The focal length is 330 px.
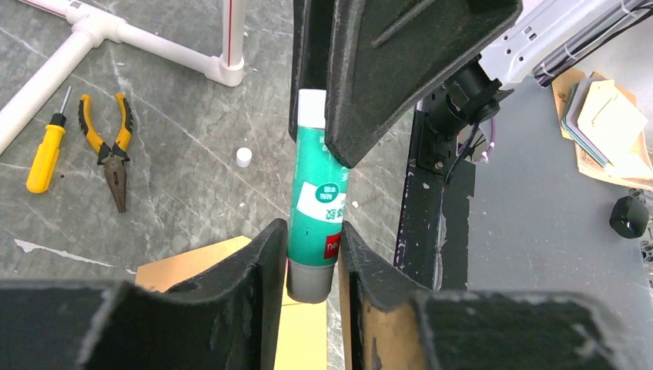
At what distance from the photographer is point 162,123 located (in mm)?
446

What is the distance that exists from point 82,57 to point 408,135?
49.2 centimetres

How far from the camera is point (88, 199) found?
0.383m

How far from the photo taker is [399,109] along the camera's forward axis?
111mm

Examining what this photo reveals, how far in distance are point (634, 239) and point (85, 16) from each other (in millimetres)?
998

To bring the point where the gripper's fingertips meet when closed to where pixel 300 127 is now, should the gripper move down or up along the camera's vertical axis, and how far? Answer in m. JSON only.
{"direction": "up", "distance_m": 0.037}

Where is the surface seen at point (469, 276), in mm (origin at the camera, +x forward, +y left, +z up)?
(493, -214, -133)

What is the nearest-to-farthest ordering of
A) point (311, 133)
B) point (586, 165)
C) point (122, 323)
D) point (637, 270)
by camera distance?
1. point (122, 323)
2. point (311, 133)
3. point (637, 270)
4. point (586, 165)

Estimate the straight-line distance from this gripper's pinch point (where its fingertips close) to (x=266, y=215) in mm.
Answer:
301

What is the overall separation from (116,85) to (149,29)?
4.48 inches

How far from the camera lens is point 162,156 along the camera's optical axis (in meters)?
0.429

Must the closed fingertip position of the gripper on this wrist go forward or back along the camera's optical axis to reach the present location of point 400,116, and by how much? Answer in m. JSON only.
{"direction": "back", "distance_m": 0.038}

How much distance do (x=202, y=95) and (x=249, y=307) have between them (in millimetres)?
465

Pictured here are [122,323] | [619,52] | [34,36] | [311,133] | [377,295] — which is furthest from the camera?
[619,52]

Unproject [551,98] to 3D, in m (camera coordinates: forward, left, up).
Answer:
(0.738, -0.507, 0.199)

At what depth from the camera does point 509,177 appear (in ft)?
1.967

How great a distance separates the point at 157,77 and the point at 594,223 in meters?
0.795

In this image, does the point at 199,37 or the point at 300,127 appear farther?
the point at 199,37

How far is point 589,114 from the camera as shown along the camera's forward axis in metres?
0.720

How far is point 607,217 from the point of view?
63.9 cm

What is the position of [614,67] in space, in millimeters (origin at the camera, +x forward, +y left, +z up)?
(851, -748, 309)

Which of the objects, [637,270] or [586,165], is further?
[586,165]

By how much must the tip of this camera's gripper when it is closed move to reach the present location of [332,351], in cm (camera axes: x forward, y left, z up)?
(25.0, -1.4, -18.0)

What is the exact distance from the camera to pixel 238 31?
1.330 feet

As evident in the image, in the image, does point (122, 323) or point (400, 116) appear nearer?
point (122, 323)

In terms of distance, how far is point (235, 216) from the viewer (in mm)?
428

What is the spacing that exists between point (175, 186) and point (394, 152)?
0.333 m
